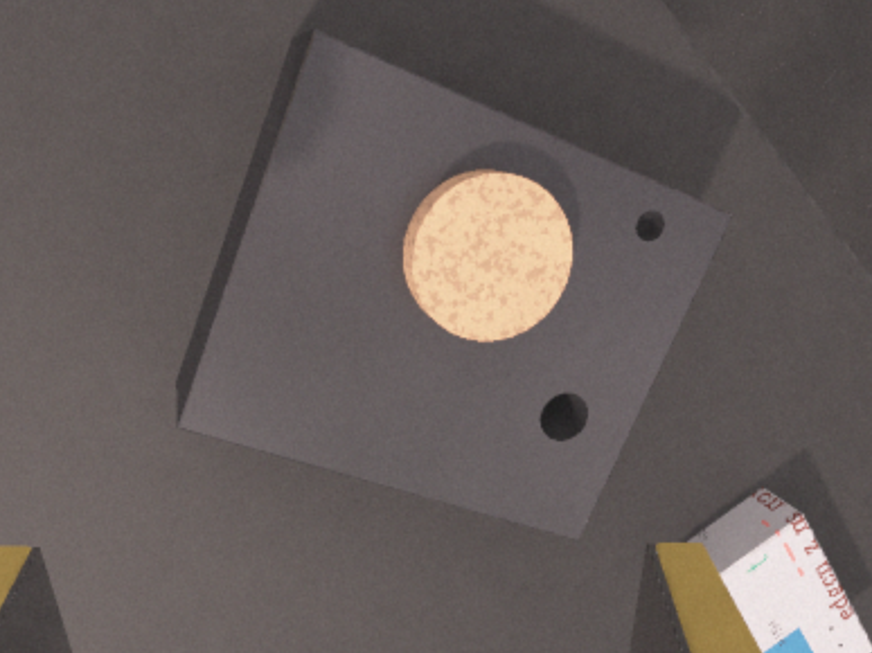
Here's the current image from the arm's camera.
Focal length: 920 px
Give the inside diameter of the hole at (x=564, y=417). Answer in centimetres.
1.2 centimetres.
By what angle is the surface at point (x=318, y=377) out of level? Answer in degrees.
0°.
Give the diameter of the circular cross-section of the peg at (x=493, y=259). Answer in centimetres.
3.5 centimetres.
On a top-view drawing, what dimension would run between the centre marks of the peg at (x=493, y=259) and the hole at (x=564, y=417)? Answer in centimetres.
4.5 centimetres.
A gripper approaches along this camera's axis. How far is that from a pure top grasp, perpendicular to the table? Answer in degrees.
21°.
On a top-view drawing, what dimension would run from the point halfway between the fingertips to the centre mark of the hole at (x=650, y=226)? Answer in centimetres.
9.1 centimetres.
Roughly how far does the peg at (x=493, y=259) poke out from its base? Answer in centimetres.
0.8 centimetres.
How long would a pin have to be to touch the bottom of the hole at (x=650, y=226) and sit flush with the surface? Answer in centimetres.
0.6 centimetres.
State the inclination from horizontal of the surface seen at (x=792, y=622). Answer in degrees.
0°.
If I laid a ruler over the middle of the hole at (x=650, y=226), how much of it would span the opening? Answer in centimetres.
0.7 centimetres.
